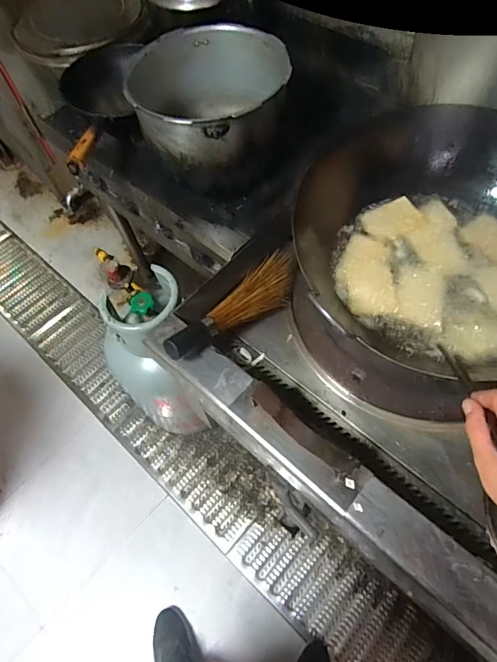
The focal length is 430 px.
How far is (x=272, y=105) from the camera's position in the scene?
2.800 feet

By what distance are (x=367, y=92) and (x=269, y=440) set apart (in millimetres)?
953

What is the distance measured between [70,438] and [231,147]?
1168 mm

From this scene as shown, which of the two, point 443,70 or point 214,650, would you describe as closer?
point 443,70

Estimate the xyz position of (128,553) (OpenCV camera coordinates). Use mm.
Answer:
(-374, 693, 1335)

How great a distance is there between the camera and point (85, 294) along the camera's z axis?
1865mm

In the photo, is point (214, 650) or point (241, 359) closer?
point (241, 359)

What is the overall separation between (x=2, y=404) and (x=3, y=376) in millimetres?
109

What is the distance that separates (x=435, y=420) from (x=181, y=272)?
1.339m

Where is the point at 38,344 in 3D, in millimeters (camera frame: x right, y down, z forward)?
(-865, 54, 1762)

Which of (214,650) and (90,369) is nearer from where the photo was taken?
(214,650)

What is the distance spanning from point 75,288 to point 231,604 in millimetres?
1380

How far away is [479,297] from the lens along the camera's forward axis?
697 millimetres

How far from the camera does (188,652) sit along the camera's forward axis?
1145 millimetres

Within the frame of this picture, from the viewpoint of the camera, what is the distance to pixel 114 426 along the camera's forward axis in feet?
5.090

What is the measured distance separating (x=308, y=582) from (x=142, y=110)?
4.282 feet

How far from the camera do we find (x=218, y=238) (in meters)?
0.952

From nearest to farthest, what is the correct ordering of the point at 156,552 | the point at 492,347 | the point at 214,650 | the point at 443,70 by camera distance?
the point at 492,347 → the point at 443,70 → the point at 214,650 → the point at 156,552

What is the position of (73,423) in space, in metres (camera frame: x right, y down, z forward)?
(-0.635, 0.335, 1.558)

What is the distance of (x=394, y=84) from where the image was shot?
1077 millimetres

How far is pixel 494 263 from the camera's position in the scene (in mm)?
739

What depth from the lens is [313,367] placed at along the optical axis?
80.5 cm

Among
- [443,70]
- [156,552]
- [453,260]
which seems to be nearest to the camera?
[453,260]
